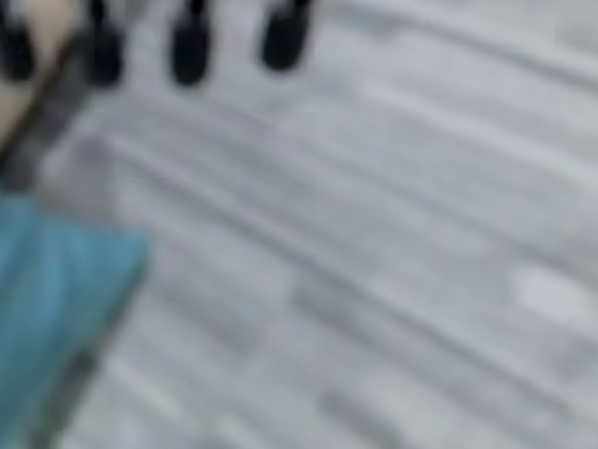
<question>How far is point (347, 176) from me, looking through this camera? Measure in centimetres. Roughly is fine. Format: JSON</question>
<answer>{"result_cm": 64}</answer>
<question>Quick one: depth of point (317, 335)? Measure in centimetres. Roughly is fine. Format: JSON</question>
<answer>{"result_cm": 60}</answer>
<question>In the actual world, point (475, 20) is how far from point (524, 115)? Measure in centimetres. Roughly is fine. Format: JSON</question>
<answer>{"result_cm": 11}</answer>
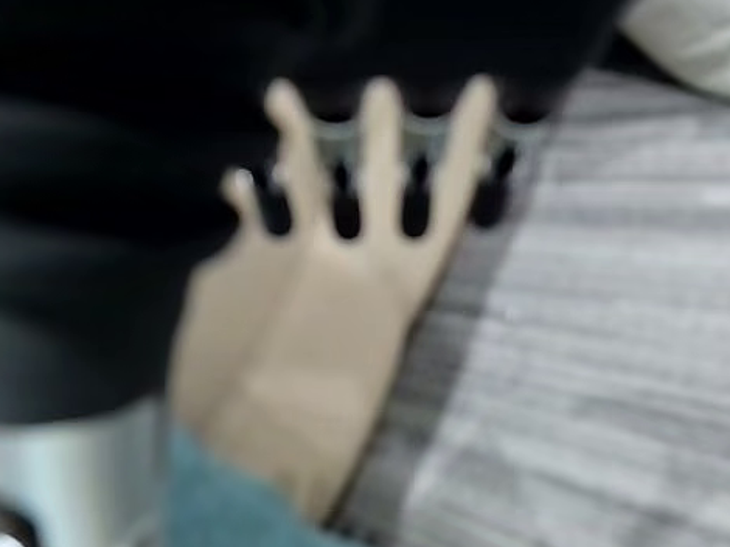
<question>How far is point (622, 205) from me, looking through this camera? Measure in centimetres. Roughly is fine. Format: JSON</question>
<answer>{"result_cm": 47}</answer>
<question>Quick one: depth of point (109, 485)? Measure in centimetres. Roughly is fine. Format: JSON</question>
<answer>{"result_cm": 8}</answer>
<question>In the actual world, point (67, 536) is how far from point (493, 524)? Measure in centimetres. Roughly is fine. Format: JSON</question>
<answer>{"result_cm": 33}</answer>
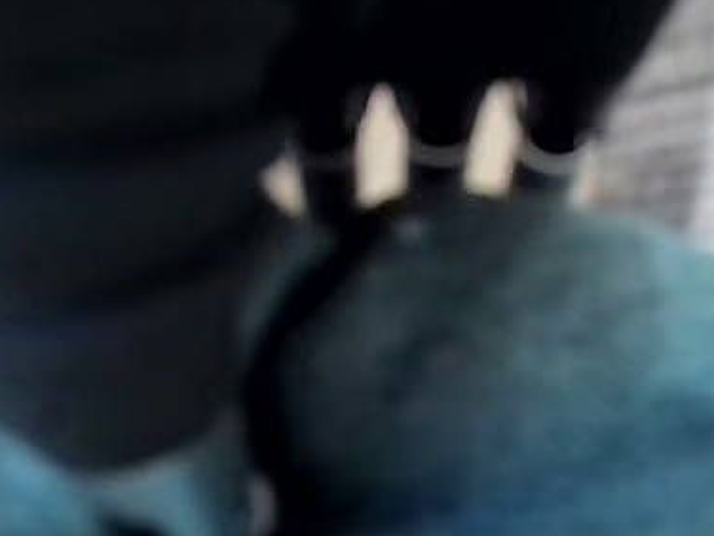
<question>How far is point (209, 402) from me, looking through this camera? Measure in centimetres. Roughly is fine. Format: JSON</question>
<answer>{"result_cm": 8}</answer>
<question>Quick one: depth of point (23, 363)? Measure in centimetres. Roughly is fine. Format: JSON</question>
<answer>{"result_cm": 7}</answer>
<question>In the actual world, point (665, 153) is how far from point (291, 270)? Measure in centimetres. Roughly is fine. Format: JSON</question>
<answer>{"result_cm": 33}</answer>
